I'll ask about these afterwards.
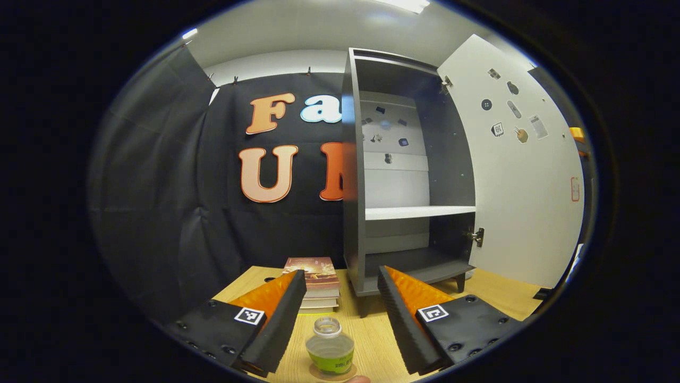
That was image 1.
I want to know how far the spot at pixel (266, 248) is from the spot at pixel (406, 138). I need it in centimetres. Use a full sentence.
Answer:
The estimated distance from the spot at pixel (406, 138) to the spot at pixel (266, 248) is 87.9 centimetres.
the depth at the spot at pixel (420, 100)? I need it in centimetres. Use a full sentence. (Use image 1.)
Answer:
The spot at pixel (420, 100) has a depth from the camera of 62.3 centimetres.
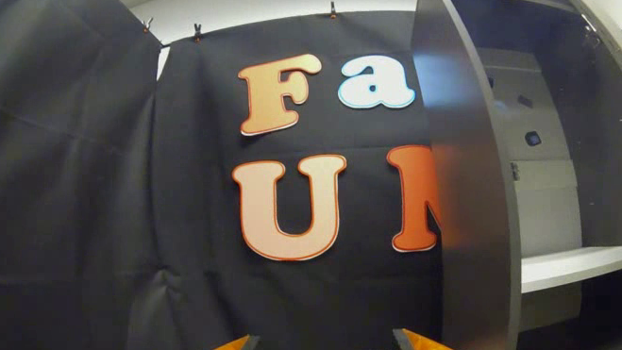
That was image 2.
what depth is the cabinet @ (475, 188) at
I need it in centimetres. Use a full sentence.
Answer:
In this image, the depth of the cabinet @ (475, 188) is roughly 39.9 centimetres.
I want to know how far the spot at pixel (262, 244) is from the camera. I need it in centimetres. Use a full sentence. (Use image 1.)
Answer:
The spot at pixel (262, 244) has a depth from the camera of 74.9 centimetres.
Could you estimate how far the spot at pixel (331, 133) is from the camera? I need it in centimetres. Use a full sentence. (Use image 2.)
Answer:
The z-distance from the camera to the spot at pixel (331, 133) is 81.0 centimetres.
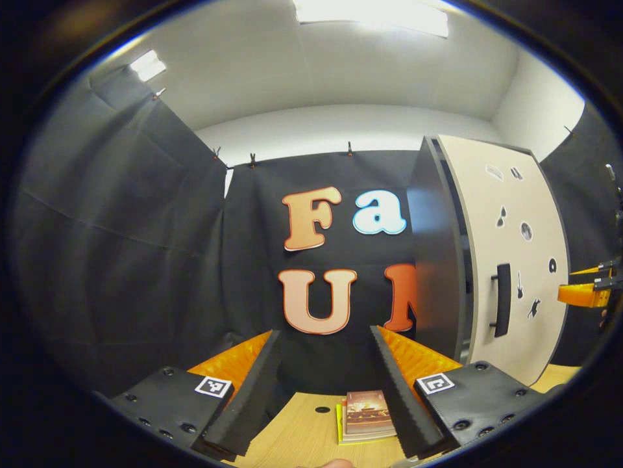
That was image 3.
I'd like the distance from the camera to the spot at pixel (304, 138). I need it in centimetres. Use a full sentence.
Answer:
Looking through the camera, the spot at pixel (304, 138) is about 165.0 centimetres away.
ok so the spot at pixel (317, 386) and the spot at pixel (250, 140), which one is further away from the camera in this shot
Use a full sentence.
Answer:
Of the spot at pixel (317, 386) and the spot at pixel (250, 140), the more remote from the camera is the spot at pixel (250, 140).
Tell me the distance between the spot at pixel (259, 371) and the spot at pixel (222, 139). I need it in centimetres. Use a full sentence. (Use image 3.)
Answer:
A string stretched from the spot at pixel (259, 371) to the spot at pixel (222, 139) would measure 229.6 centimetres.
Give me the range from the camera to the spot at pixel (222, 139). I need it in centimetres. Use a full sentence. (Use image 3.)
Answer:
Along the camera's viewing axis, the spot at pixel (222, 139) is 182.1 centimetres out.
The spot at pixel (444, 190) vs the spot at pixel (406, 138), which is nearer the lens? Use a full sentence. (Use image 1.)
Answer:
Of the spot at pixel (444, 190) and the spot at pixel (406, 138), the lower depth value goes to the spot at pixel (444, 190).
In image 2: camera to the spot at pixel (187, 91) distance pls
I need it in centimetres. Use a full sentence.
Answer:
The camera is separated from the spot at pixel (187, 91) by 92.4 centimetres.
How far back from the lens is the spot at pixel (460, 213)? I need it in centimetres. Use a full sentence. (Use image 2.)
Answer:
The spot at pixel (460, 213) has a depth from the camera of 47.3 centimetres.
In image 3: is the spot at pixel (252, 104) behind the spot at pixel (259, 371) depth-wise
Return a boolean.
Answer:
True
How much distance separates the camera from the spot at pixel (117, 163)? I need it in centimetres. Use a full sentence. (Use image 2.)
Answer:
The range from the camera to the spot at pixel (117, 163) is 69.9 centimetres.
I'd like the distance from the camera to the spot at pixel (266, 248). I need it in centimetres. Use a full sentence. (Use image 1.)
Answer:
The camera's distance to the spot at pixel (266, 248) comes out to 74.9 centimetres.
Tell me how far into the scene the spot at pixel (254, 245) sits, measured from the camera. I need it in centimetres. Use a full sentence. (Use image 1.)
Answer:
The depth of the spot at pixel (254, 245) is 74.6 centimetres.
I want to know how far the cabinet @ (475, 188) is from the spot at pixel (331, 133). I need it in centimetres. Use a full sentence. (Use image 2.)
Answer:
The Euclidean distance from the cabinet @ (475, 188) to the spot at pixel (331, 133) measures 47.5 centimetres.
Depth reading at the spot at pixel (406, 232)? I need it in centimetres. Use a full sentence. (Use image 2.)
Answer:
The spot at pixel (406, 232) sits 69.6 centimetres from the camera.
